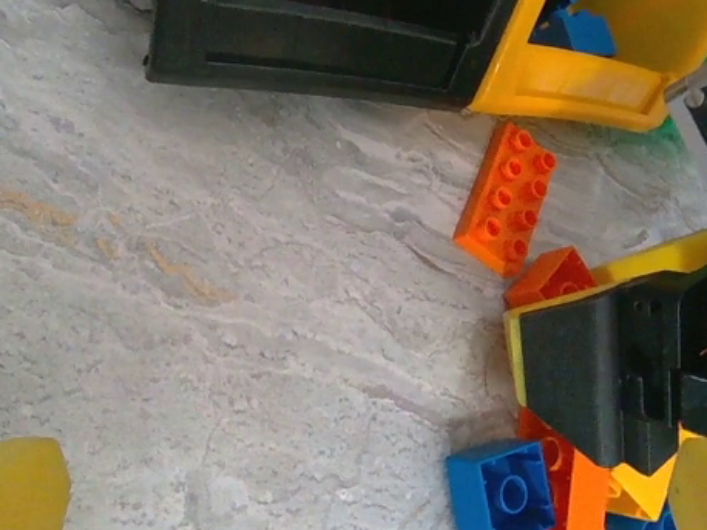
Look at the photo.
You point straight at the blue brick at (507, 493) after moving 2.0 inches to the right and 4.2 inches down.
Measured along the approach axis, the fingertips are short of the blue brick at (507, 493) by 3.7 inches.
